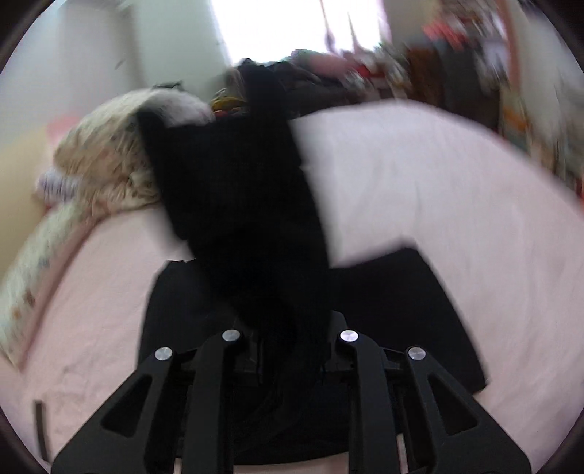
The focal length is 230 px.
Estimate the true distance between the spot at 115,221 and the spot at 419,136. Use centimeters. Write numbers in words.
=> Ninety-seven centimetres
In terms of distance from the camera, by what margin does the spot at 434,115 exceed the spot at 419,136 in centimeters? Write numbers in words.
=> Fifteen centimetres
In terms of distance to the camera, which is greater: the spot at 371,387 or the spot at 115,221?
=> The spot at 115,221
